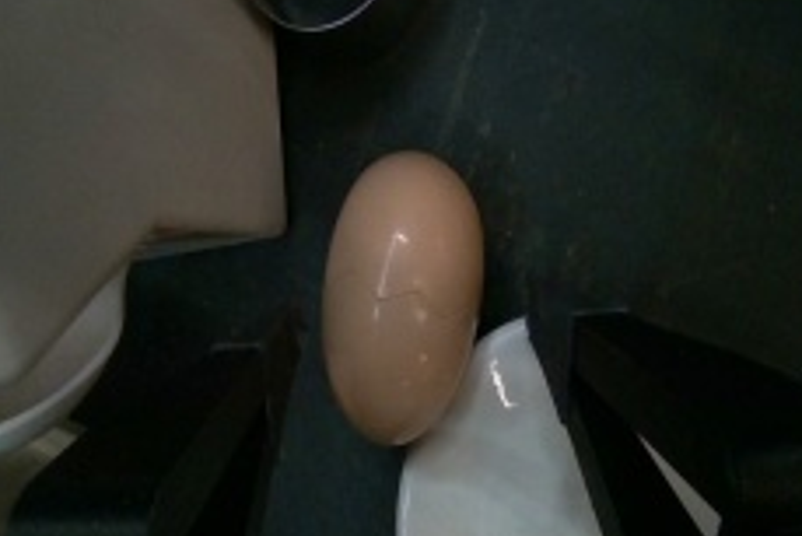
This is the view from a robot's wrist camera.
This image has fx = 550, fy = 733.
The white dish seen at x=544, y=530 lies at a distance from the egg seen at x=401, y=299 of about 7.1 centimeters.
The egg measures 4.5 centimeters across.
